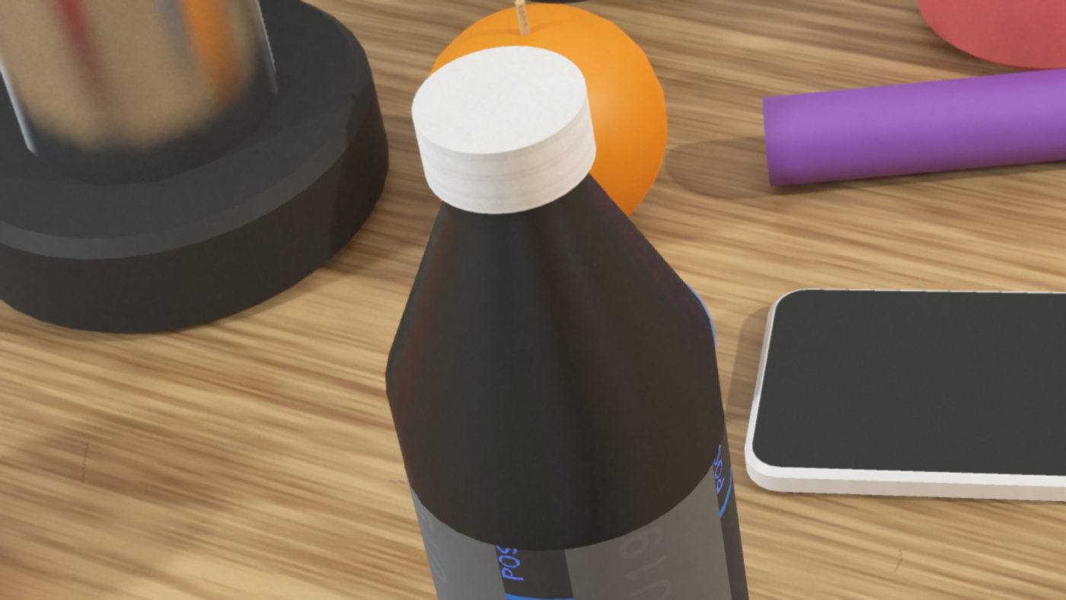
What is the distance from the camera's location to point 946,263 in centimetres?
68.1

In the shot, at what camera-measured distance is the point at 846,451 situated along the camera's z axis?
0.622 meters

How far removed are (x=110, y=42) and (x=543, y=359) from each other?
26.7cm

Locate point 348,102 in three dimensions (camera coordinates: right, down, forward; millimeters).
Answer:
(-52, -56, 716)

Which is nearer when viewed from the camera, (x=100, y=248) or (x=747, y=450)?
(x=747, y=450)

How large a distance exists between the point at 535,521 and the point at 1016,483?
19.1cm

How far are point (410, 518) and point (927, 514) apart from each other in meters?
0.129

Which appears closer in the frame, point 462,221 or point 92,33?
point 462,221

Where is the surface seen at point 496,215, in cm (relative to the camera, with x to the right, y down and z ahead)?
(-0.6, -1.4, 43.2)

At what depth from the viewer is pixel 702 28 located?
30.65 inches

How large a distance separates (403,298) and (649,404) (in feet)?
0.854

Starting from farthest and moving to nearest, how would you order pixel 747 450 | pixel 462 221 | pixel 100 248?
pixel 100 248 > pixel 747 450 > pixel 462 221

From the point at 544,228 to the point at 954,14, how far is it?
33.0 cm

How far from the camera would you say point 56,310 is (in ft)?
2.313

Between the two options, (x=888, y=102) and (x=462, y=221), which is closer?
(x=462, y=221)

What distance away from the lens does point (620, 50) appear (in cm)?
68.2

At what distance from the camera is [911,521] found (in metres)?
0.613

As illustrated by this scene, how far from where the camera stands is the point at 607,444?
0.447 m

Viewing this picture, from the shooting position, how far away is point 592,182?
0.446 meters

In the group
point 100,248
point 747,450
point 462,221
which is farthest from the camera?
point 100,248

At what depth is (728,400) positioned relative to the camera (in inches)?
25.75

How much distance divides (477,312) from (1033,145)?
11.55 inches

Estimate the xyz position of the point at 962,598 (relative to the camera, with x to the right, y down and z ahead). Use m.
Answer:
(0.100, 0.070, 0.593)
